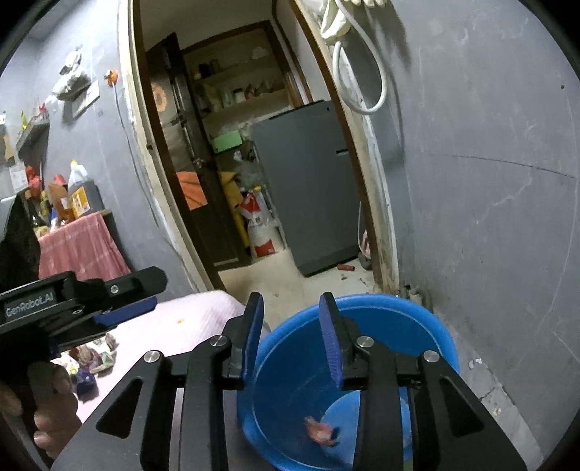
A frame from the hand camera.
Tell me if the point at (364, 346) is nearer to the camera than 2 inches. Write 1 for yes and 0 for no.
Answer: 0
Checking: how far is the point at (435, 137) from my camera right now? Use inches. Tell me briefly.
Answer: From the viewpoint of this photo, the point at (435, 137) is 17.7 inches away.
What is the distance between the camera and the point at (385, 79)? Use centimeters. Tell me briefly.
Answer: The distance between the lens and the point at (385, 79) is 47.5 centimeters.
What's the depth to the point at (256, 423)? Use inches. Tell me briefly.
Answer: From where the picture was taken, the point at (256, 423) is about 7.6 inches away.
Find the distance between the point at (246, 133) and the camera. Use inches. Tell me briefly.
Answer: The camera sees the point at (246, 133) at a depth of 65.1 inches.
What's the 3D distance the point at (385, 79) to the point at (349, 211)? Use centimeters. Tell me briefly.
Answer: Going straight from the point at (385, 79) to the point at (349, 211) covers 70.9 centimeters.
